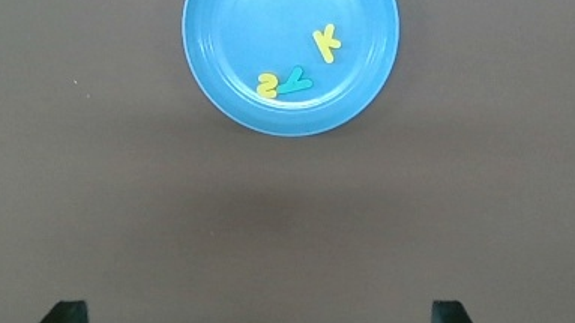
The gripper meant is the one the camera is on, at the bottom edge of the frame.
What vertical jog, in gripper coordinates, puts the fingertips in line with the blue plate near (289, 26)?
up: 9.1 cm
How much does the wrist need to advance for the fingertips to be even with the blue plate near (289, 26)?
39.4 cm
